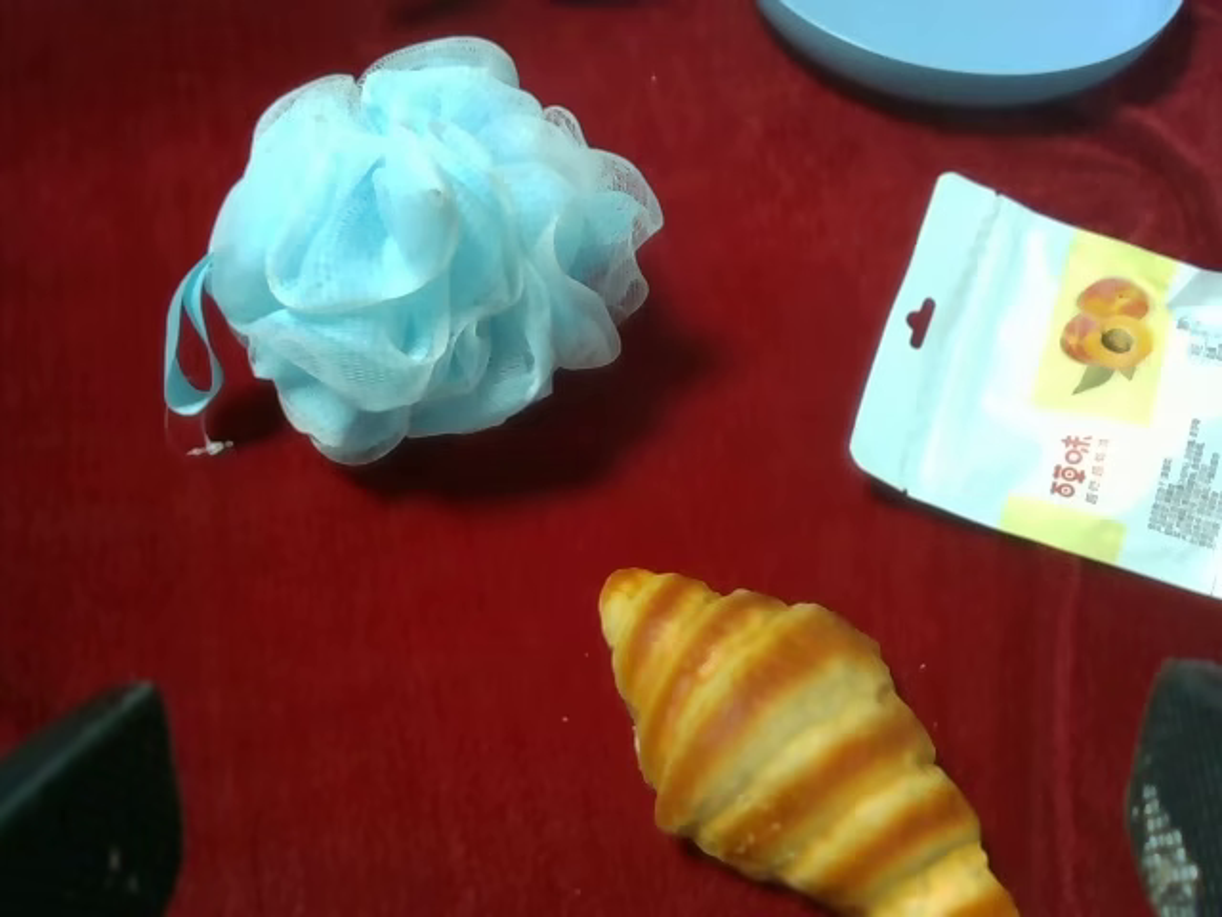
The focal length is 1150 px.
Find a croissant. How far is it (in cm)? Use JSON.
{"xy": [795, 747], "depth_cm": 32.0}
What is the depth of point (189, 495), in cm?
41.4
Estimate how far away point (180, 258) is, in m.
0.471
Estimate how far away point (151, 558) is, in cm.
40.0
